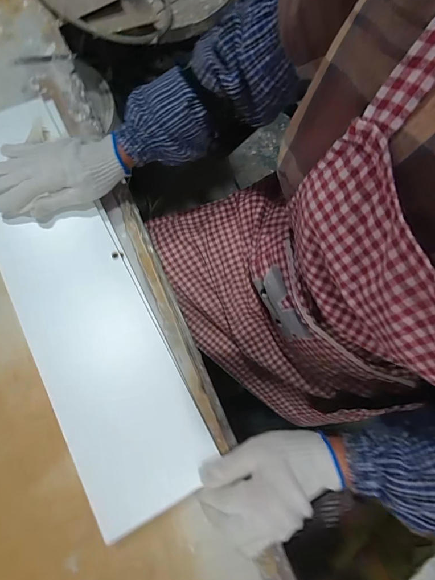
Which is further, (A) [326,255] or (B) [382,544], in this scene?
(B) [382,544]

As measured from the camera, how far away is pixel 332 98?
0.25 m

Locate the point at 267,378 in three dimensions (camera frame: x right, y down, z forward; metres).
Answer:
(0.082, 0.156, 0.639)

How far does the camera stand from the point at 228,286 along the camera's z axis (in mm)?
522

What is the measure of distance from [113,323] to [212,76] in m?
0.32

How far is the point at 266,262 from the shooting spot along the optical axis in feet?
1.50

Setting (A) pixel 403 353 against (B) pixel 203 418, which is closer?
(A) pixel 403 353

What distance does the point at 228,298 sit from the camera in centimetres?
52.9

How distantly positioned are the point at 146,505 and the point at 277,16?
491 millimetres

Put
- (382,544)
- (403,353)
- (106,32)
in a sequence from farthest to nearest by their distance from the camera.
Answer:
(382,544) → (106,32) → (403,353)

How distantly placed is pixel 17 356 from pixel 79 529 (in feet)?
0.67

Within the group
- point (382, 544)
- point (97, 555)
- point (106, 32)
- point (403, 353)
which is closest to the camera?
point (403, 353)

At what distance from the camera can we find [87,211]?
1.362 feet

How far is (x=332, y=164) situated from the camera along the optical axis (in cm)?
24.9

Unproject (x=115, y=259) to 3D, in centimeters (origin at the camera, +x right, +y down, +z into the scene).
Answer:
(-13.5, -4.2, 41.2)

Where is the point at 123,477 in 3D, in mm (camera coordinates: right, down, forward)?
(-105, 197, 363)

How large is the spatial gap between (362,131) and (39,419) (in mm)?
426

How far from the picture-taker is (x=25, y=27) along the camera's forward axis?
48.3 cm

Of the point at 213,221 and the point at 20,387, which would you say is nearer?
the point at 20,387

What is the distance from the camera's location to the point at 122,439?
14.86 inches

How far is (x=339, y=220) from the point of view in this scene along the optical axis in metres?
0.26

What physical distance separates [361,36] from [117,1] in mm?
531

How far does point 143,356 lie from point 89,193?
0.22 m
